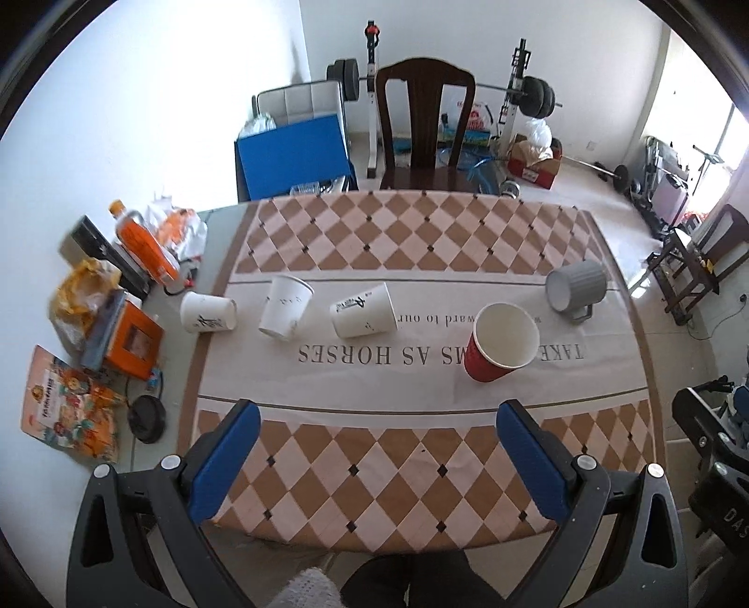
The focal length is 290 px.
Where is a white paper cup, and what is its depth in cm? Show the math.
Pixel: (287, 300)
Edge pixels: (271, 335), (296, 278)
Apparent size = sqrt((296 - 271)^2 + (335 - 278)^2) = 62 px
Actual size: about 9.7 cm
Depth = focal length * actual size / apparent size = 290 * 9.7 / 62 = 45.4 cm
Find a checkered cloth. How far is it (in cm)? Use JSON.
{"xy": [383, 228], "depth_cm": 57.0}
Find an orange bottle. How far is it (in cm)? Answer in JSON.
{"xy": [136, 237], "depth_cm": 39.8}
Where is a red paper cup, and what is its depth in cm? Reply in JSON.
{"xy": [505, 338], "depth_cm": 36.6}
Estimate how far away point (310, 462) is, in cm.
36.4
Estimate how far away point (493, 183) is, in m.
1.58
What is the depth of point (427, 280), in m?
0.50
